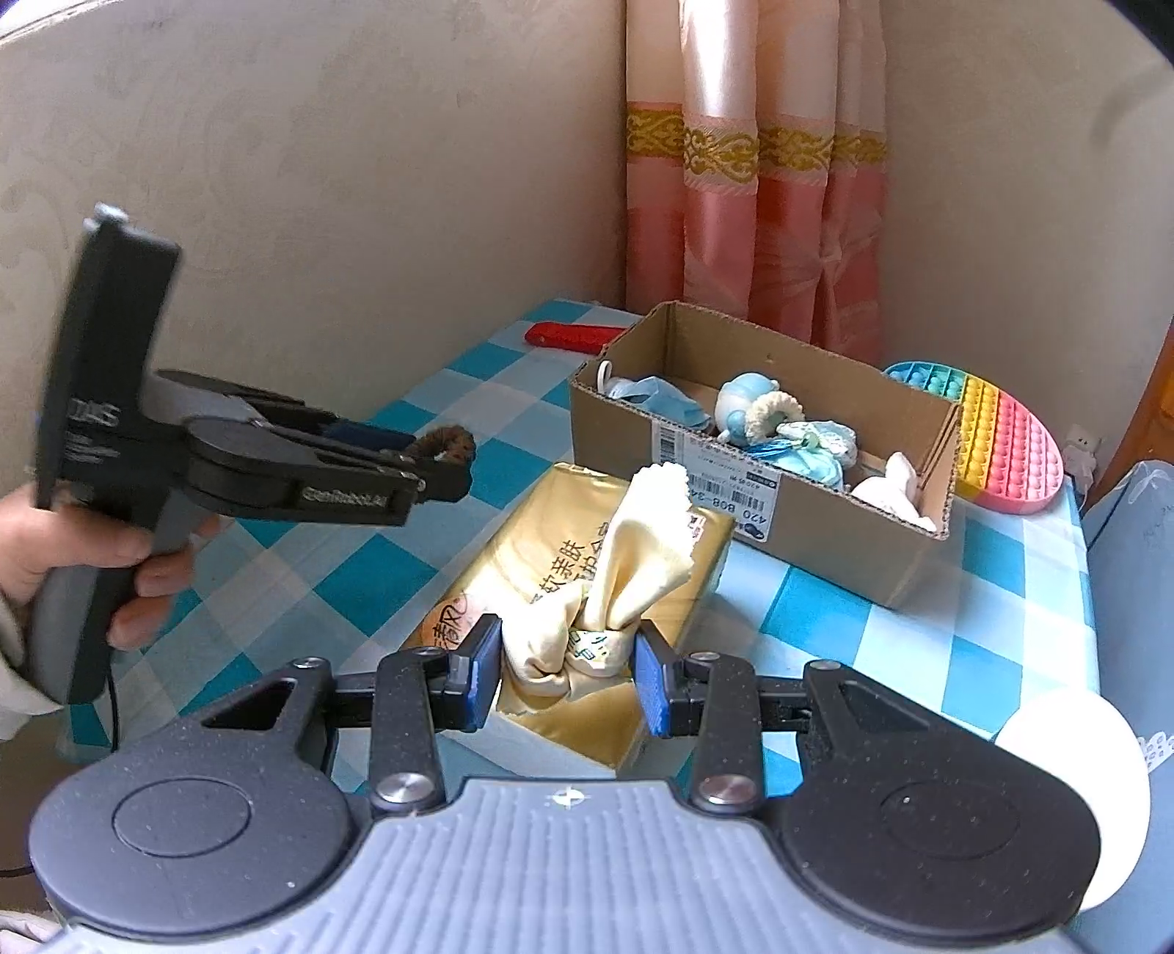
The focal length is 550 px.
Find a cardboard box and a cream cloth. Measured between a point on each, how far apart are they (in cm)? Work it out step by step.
Cardboard box: at (817, 528), depth: about 26.4 cm
Cream cloth: at (569, 641), depth: about 12.9 cm
Difference across the image: about 13.1 cm
Depth difference = 26.4 - 12.9 = 13.5 cm
Distance = sqrt(difference across the image^2 + depth difference^2) = sqrt(13.1^2 + 13.5^2) = 18.8 cm
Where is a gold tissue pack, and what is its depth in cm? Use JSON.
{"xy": [548, 544], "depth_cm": 23.2}
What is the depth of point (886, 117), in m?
0.68
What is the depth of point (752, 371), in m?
0.37
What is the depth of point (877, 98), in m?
0.60
